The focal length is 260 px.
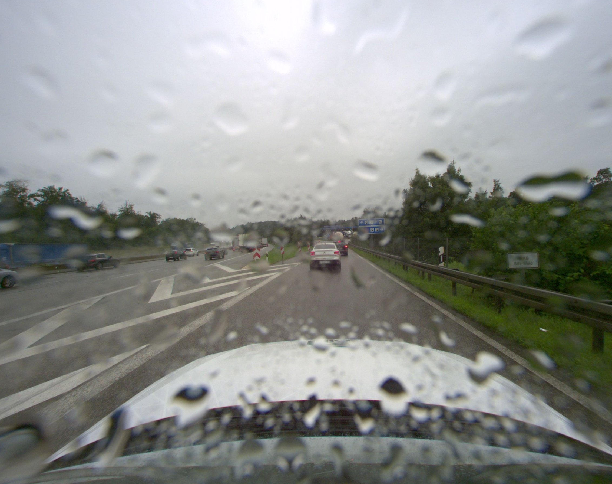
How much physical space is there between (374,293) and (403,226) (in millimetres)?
13502

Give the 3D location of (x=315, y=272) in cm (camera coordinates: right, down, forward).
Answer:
(56, 160, 1384)

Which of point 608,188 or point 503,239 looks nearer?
point 503,239

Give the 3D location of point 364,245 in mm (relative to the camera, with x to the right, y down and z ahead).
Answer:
(8068, 447, 35057)

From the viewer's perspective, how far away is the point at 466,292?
7.40m

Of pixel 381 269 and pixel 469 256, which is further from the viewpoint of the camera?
pixel 381 269

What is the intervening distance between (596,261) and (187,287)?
37.9ft

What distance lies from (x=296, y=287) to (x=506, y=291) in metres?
5.83

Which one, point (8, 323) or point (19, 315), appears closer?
point (8, 323)

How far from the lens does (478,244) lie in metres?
6.56

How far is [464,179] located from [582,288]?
1599 centimetres

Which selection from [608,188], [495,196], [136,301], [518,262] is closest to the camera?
[518,262]

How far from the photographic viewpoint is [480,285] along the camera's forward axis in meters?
5.23

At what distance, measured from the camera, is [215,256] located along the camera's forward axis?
31249mm

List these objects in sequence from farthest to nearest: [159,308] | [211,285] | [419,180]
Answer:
1. [419,180]
2. [211,285]
3. [159,308]

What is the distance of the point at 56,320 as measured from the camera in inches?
246

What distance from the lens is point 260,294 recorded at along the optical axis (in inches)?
307

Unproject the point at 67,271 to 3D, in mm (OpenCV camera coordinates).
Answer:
(-23455, 2917, 27883)

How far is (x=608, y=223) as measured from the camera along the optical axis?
495 cm

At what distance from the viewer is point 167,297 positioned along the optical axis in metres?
8.21

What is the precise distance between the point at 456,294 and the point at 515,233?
2204 mm

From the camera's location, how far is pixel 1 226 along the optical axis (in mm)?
68169

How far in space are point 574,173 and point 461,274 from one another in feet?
9.15
